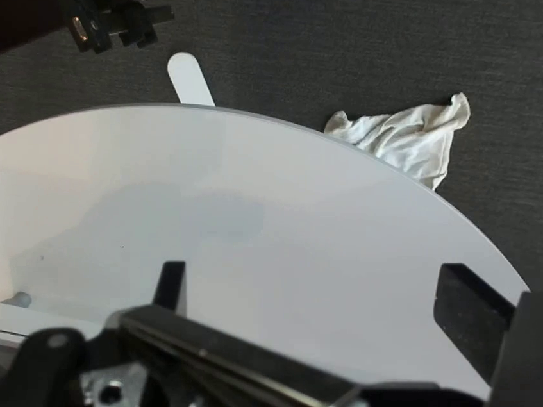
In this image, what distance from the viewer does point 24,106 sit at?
1315mm

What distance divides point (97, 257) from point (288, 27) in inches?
31.40

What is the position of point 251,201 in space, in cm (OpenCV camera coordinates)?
(-2.2, -0.2, 50.6)

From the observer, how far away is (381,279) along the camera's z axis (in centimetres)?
53.1

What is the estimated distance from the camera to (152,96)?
1.25 m

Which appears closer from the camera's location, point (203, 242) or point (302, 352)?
point (203, 242)

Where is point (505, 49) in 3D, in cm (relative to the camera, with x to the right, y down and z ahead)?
(51.8, -34.3, 111.7)

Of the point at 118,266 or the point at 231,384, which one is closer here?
the point at 231,384

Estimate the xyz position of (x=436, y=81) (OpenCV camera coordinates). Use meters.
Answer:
(0.384, -0.288, 1.158)

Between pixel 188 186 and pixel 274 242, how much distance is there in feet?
0.37

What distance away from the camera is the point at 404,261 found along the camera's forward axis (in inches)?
20.47

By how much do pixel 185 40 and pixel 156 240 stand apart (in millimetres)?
787

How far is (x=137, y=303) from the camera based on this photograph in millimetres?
576

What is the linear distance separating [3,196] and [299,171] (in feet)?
1.15

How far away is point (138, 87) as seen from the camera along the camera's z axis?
1.25 m

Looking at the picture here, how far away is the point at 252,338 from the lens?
57.9 centimetres

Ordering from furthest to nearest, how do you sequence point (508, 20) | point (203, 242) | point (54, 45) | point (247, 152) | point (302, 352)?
point (54, 45) > point (508, 20) > point (302, 352) > point (203, 242) > point (247, 152)

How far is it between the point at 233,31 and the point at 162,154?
0.76 metres

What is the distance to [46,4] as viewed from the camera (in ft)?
1.35

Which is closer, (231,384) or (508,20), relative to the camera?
(231,384)

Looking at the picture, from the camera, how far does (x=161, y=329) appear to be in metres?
0.10

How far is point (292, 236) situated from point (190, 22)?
0.83 m

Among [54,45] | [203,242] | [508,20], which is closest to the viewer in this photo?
[203,242]
